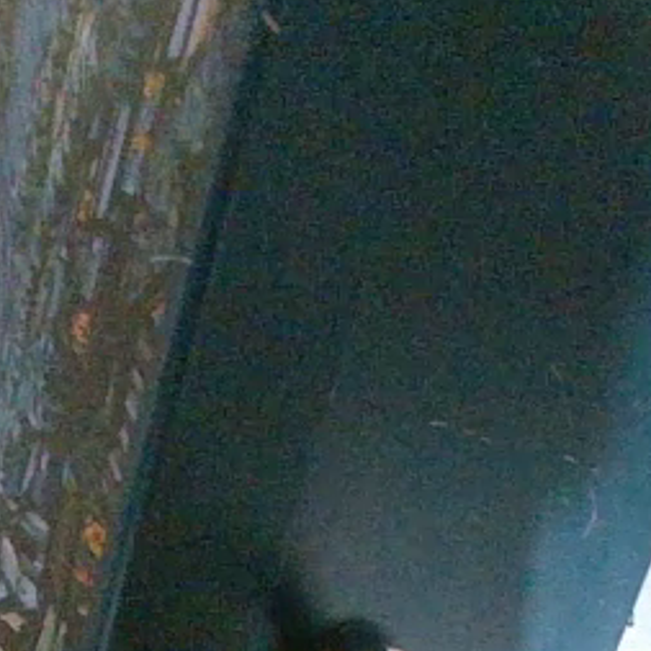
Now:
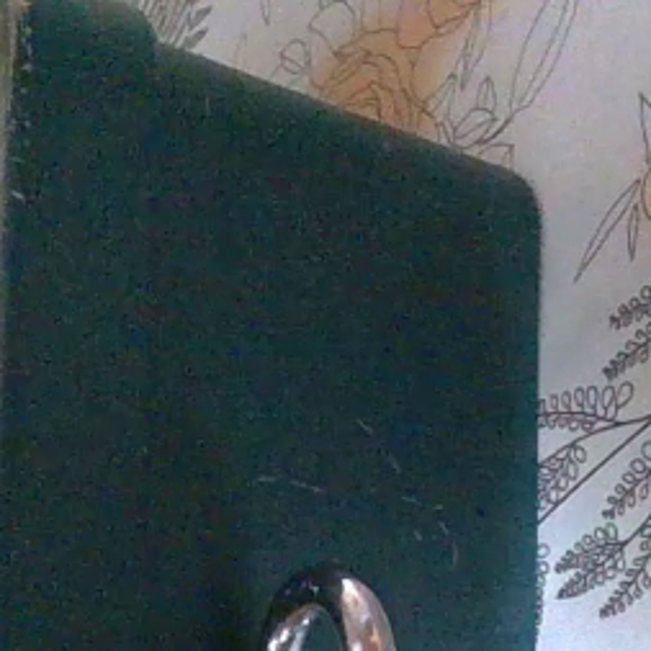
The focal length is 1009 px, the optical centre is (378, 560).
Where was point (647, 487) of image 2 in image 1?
out of view
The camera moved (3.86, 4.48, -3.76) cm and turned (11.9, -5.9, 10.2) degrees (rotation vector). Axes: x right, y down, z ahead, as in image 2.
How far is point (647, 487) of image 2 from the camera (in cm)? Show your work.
In image 1: out of view, so can't triangulate
Depth by eye ≈ 12.6 cm
